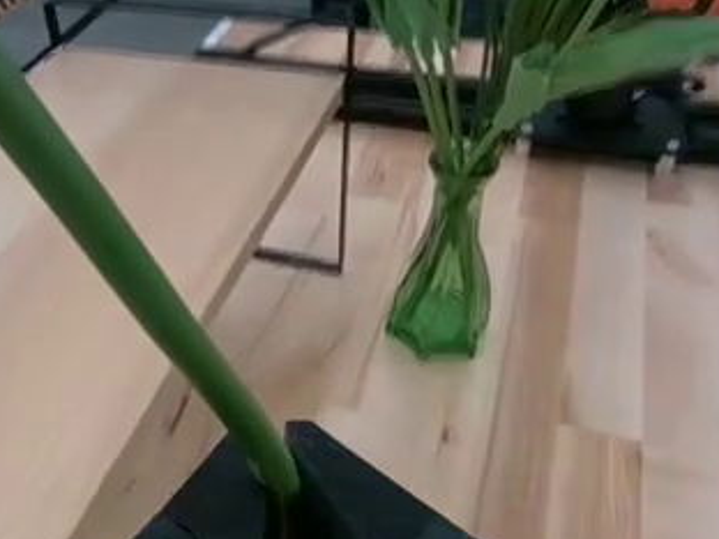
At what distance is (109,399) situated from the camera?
0.26 m

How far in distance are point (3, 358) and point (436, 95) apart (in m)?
0.24

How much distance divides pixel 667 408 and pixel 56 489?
1.181ft

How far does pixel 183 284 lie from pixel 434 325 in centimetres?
21.0

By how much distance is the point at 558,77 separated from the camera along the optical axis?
33.1cm

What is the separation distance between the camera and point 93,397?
256 millimetres

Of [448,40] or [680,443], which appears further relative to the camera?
[680,443]

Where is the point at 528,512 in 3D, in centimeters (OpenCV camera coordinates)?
(8.6, 12.7, 40.2)

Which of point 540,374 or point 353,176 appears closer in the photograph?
point 540,374

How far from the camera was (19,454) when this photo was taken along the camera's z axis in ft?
0.77

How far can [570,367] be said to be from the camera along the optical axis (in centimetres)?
48.2

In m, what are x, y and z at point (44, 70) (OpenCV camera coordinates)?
(-0.199, -0.128, 0.456)

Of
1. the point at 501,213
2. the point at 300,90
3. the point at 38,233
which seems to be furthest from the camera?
the point at 501,213

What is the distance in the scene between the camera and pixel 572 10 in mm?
325

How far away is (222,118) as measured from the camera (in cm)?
41.2

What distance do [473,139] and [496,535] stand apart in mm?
201

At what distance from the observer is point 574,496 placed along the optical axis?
1.351 feet

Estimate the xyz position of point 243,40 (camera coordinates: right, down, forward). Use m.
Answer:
(-0.124, -0.239, 0.789)

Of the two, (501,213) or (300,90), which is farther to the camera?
(501,213)

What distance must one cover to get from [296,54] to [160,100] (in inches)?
14.01

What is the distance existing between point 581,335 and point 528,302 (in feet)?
0.13

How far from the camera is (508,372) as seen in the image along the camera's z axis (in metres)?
0.48

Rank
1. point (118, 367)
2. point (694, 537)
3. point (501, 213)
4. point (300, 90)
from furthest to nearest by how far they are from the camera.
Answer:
point (501, 213)
point (300, 90)
point (694, 537)
point (118, 367)
